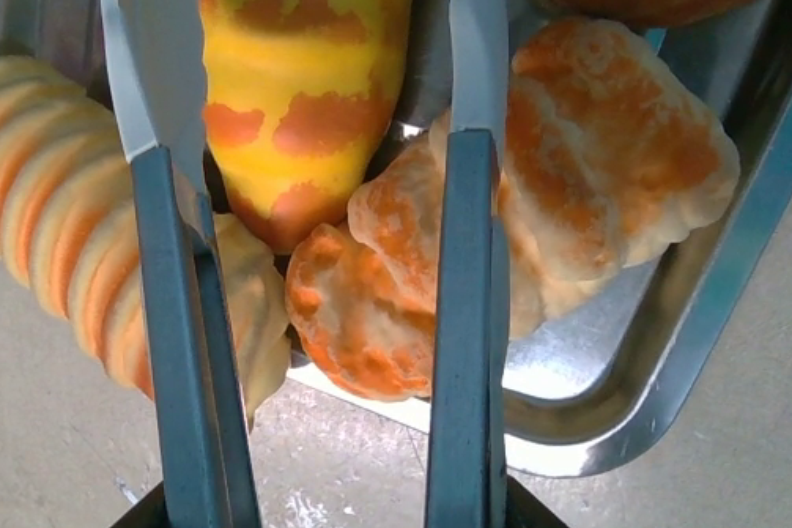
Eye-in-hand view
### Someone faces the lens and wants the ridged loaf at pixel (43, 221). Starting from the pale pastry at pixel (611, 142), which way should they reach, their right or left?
right

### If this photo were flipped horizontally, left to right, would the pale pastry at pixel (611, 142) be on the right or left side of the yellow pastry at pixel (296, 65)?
left

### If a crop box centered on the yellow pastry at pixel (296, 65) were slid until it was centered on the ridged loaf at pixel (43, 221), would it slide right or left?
left

